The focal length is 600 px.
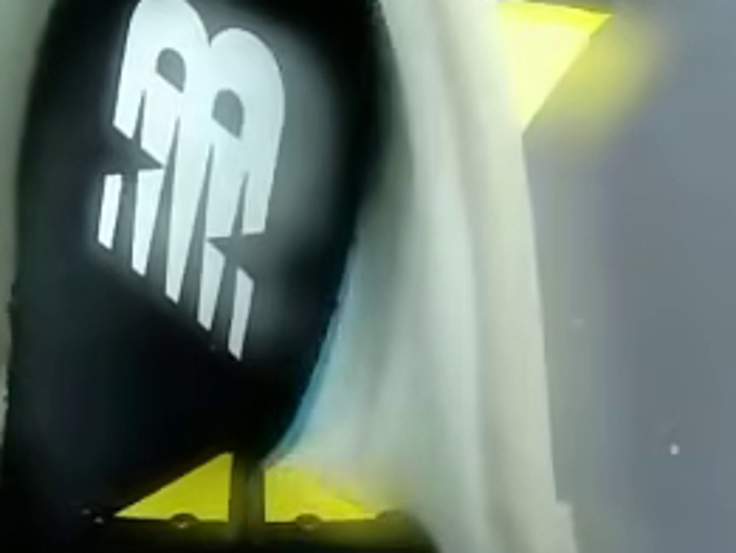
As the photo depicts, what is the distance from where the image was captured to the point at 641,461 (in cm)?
13.2

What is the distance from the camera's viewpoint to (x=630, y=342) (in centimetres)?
13.1

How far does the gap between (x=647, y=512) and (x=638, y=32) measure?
0.118 meters

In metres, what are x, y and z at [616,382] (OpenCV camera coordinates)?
(0.059, 0.025, 0.131)

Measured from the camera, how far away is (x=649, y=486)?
13.2cm

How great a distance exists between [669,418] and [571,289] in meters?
0.044

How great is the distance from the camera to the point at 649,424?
132 millimetres

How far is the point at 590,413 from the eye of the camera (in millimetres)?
131

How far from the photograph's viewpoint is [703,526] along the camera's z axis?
13.3 centimetres

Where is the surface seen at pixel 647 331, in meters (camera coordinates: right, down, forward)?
(0.067, 0.014, 0.131)

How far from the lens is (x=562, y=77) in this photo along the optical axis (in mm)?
130

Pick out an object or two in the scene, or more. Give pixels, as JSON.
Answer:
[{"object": "insole", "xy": [190, 201]}]

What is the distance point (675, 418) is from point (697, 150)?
65 millimetres

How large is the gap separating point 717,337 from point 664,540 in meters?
0.053

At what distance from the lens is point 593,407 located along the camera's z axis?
0.131 meters
